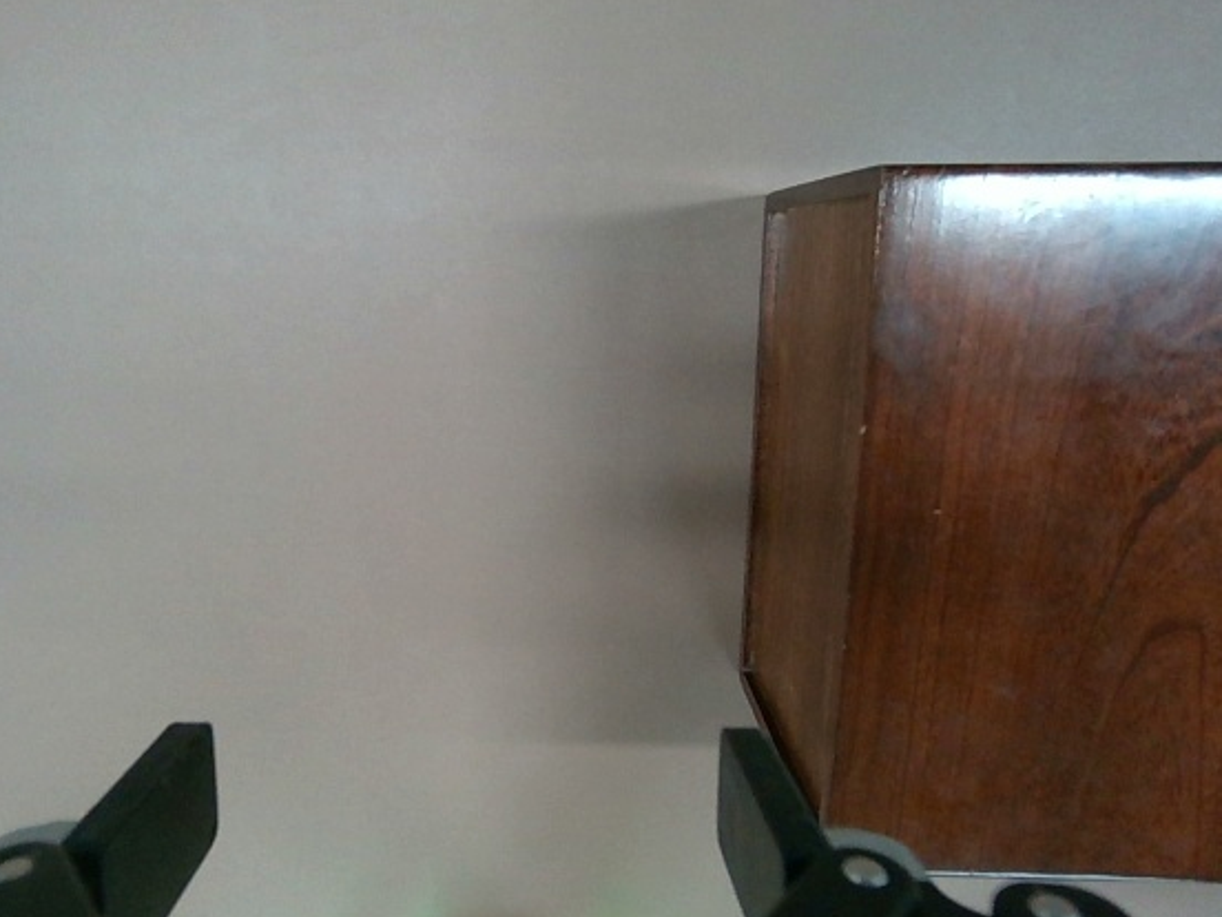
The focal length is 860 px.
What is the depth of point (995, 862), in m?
0.43
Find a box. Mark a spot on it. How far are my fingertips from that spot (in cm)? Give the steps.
Where the fingertips would meet: pixel (466, 772), depth ≈ 16.4 cm
Box: pixel (1001, 530), depth ≈ 39.0 cm
Ahead = object depth − fingertip depth = 39.0 − 16.4 = 22.6 cm
Right of the fingertips ≈ 23.0 cm
Down from the fingertips ≈ -2.5 cm
Total distance = √(ahead² + right² + down²) = √(22.6² + 23.0² + (-2.5)²) = 32.3 cm
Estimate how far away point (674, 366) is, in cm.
59.0
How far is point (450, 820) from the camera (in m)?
0.68
